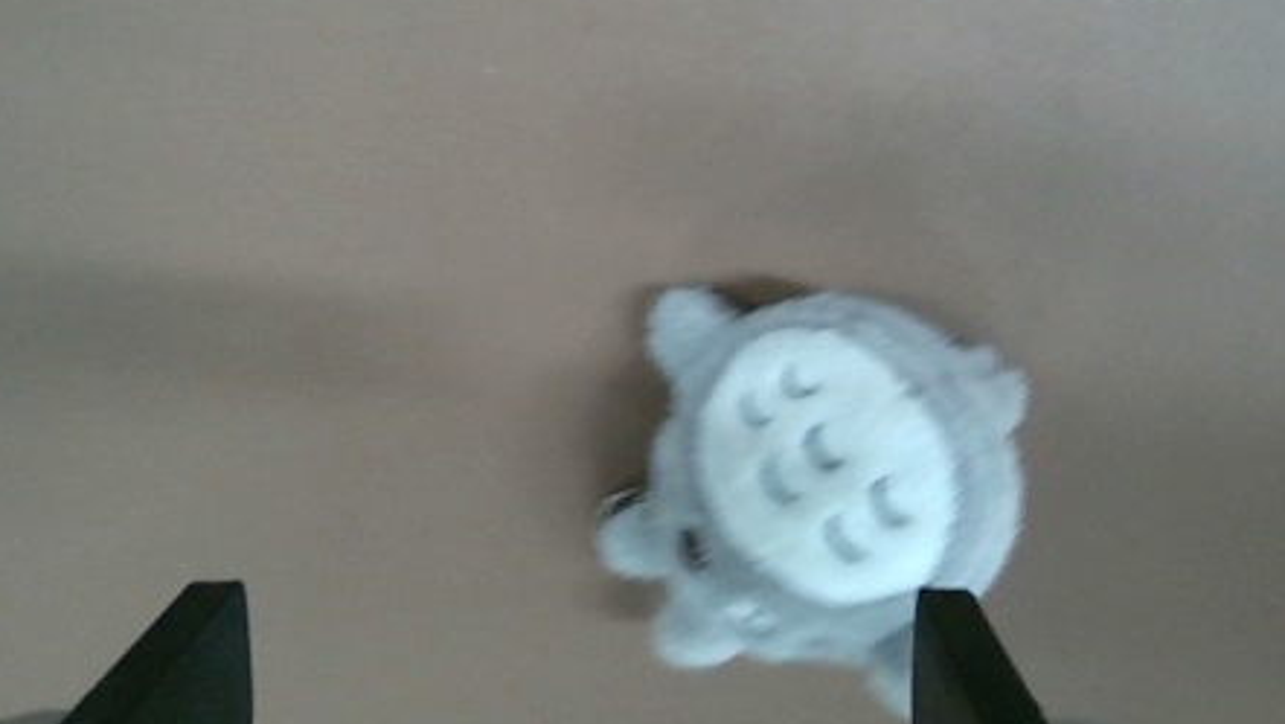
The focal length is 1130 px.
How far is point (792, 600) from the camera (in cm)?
26.1
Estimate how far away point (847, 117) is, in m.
0.300
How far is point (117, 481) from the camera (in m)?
0.289
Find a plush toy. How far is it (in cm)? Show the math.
Pixel: (832, 460)
Endpoints: (653, 456), (1014, 534)
Span in pixels = sqrt((1014 - 653)^2 + (534 - 456)^2) = 369 px
Actual span: about 8.8 cm
Distance = focal length * actual span / span in pixels = 1130 * 8.8 / 369 = 26.9 cm
